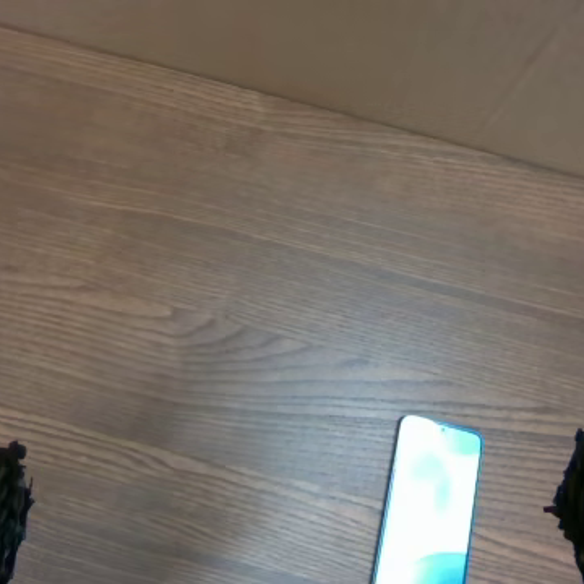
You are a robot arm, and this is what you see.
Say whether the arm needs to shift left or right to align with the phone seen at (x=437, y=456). right
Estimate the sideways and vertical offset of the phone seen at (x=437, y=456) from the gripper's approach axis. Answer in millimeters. 139 to the right; 260 down
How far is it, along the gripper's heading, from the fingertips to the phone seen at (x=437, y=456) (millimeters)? 281
